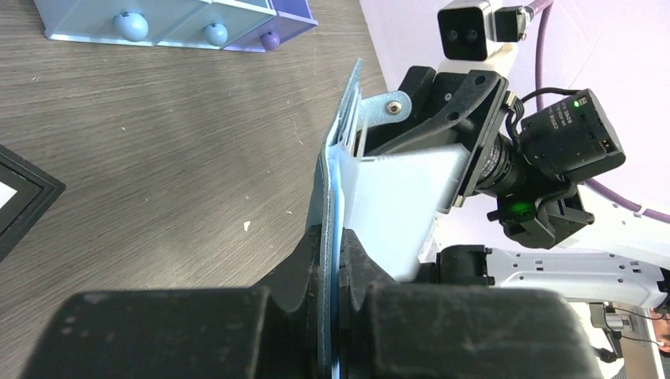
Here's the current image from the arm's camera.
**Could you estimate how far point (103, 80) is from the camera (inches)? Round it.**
9 in.

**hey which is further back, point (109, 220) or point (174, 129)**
Point (174, 129).

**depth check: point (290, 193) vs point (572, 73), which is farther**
Point (572, 73).

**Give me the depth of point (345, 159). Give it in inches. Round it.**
5 in.

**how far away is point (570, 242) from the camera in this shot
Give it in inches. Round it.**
13 in.

